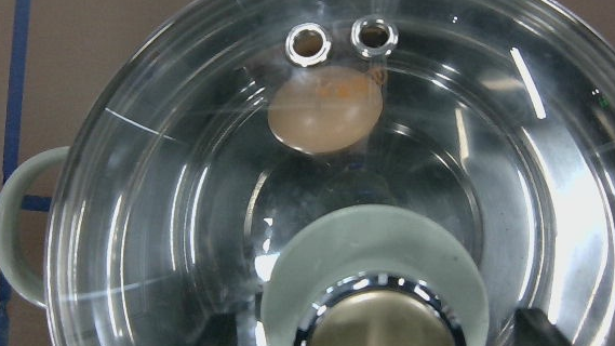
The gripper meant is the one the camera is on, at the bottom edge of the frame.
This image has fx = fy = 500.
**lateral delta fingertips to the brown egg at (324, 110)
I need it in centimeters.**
left by 1.8 centimetres

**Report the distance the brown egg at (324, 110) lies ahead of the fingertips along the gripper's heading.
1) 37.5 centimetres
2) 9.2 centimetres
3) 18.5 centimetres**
2)

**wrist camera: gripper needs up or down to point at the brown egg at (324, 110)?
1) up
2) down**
1)

